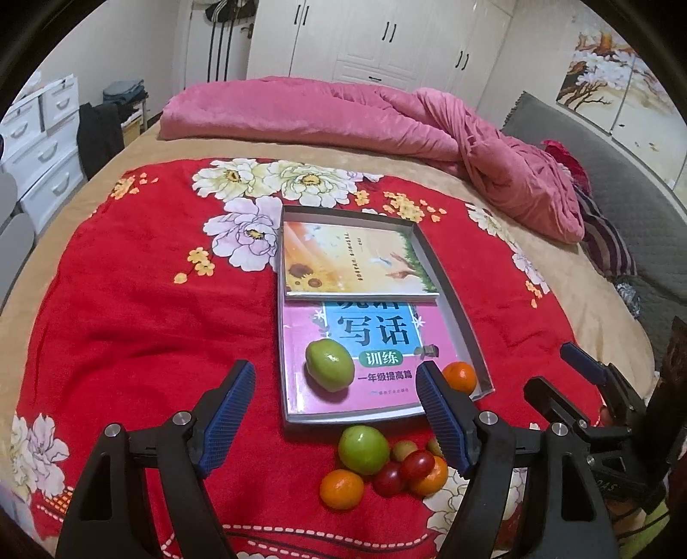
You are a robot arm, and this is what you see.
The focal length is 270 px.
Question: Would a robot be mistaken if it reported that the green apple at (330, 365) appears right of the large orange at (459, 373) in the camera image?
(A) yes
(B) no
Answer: A

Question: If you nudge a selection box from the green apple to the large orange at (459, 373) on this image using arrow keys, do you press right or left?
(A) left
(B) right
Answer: B

